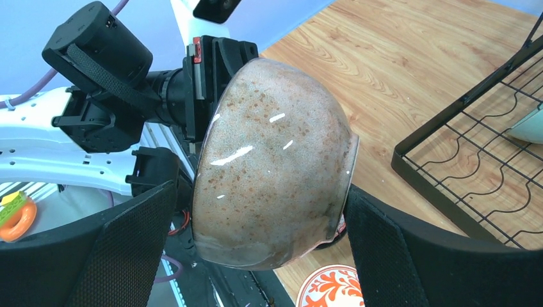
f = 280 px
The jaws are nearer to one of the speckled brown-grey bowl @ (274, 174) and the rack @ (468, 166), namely the speckled brown-grey bowl.
